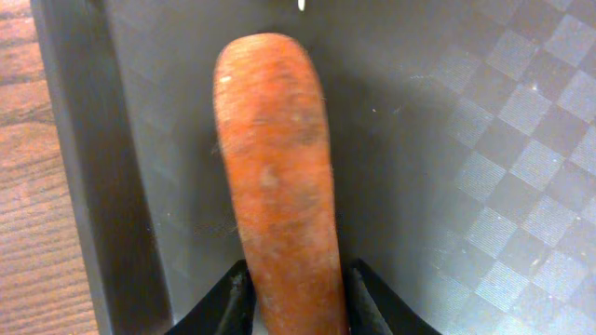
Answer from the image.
How far away is the orange carrot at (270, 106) from the hand's fingertips, in millimeters? Just the number.
53
